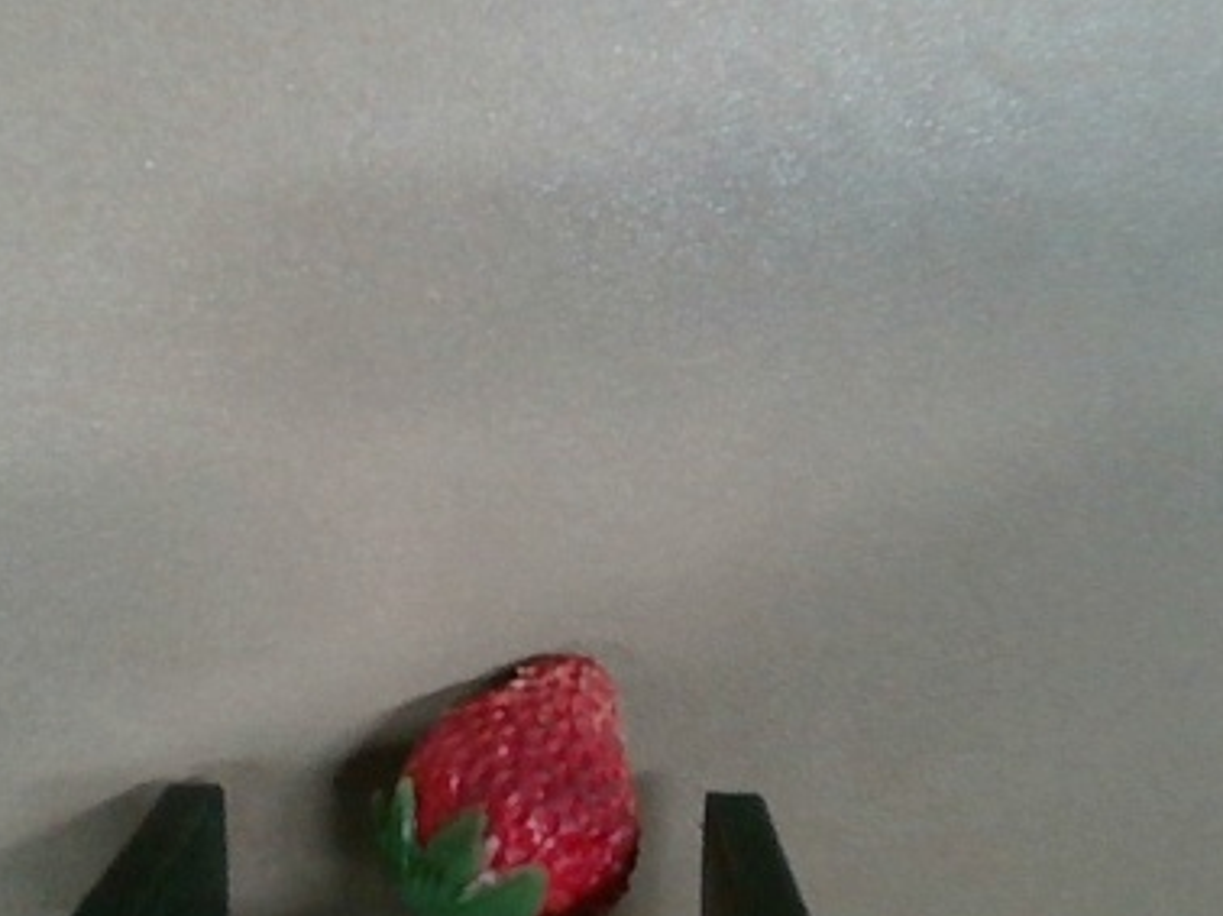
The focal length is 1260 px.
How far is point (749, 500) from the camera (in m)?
0.165
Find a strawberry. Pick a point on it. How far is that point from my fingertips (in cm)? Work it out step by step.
Where the fingertips would meet: pixel (462, 896), depth ~ 16.4 cm
Strawberry: pixel (512, 814), depth ~ 14.3 cm
Ahead = object depth - fingertip depth = 14.3 - 16.4 = -2.1 cm
Right of the fingertips ~ 0.7 cm
Down from the fingertips ~ -1.8 cm
Straight-line distance = sqrt(ahead**2 + right**2 + down**2) = sqrt((-2.1)**2 + 0.7**2 + (-1.8)**2) = 2.9 cm
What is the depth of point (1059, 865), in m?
0.178
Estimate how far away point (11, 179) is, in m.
0.146
